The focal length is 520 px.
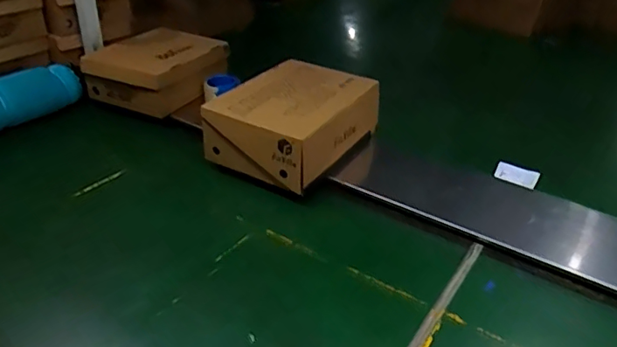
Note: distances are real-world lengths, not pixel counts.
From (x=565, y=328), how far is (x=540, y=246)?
22.1cm

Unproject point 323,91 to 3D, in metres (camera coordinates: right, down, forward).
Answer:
(0.034, -0.184, 1.176)

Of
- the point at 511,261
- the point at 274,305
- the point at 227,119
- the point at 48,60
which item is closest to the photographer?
the point at 274,305

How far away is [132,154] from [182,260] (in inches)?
13.02

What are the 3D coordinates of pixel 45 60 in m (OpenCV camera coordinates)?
(-0.727, -0.312, 1.479)

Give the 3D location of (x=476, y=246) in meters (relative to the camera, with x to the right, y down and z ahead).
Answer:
(0.325, 0.142, 1.004)

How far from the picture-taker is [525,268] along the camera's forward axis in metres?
0.976

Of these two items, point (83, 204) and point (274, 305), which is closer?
point (274, 305)

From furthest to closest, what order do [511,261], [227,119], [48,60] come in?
[48,60], [227,119], [511,261]

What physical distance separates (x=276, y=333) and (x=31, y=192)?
25.08 inches

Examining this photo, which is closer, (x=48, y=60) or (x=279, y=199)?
(x=279, y=199)

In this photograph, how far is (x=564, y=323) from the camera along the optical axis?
33.76 inches

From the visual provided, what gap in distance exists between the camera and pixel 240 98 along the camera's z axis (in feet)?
3.778

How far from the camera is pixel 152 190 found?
1.153 m

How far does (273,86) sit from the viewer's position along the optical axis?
1.187m

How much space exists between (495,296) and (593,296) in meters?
0.194

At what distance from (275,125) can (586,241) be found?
65.6 cm

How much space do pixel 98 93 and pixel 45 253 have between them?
18.12 inches

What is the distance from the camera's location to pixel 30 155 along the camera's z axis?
45.13 inches

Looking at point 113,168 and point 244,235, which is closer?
point 244,235

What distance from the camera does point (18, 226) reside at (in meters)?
1.066

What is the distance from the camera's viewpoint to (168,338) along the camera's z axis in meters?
0.808

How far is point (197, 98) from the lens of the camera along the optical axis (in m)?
1.404
